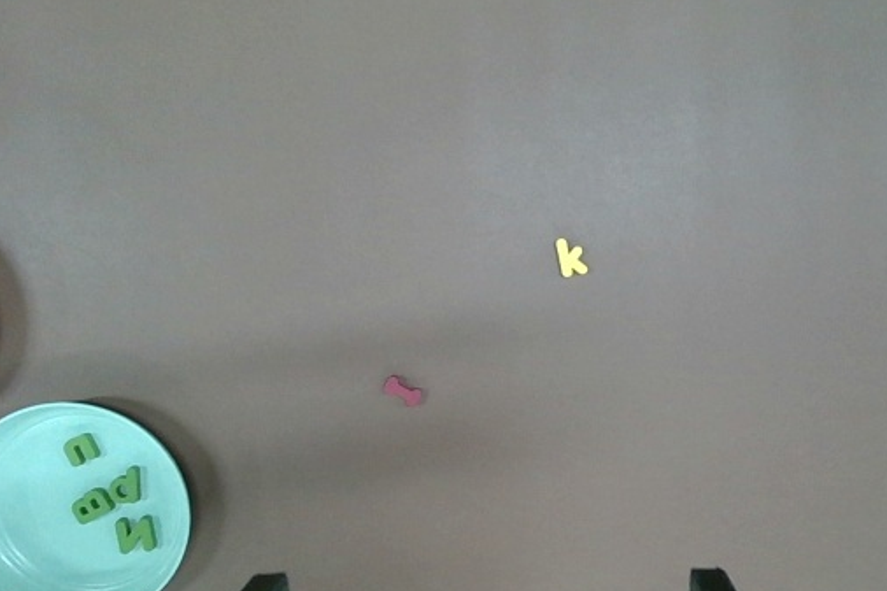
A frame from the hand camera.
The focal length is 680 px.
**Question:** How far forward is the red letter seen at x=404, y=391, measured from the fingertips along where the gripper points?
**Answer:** 17.0 inches

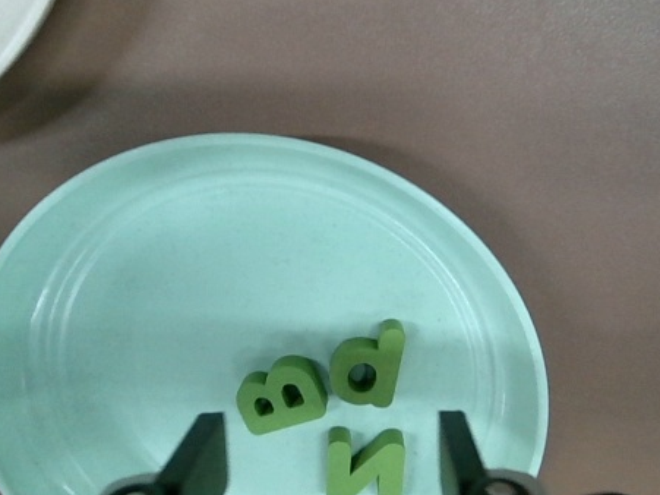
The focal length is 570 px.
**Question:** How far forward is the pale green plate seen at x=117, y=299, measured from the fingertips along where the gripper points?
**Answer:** 1.8 inches

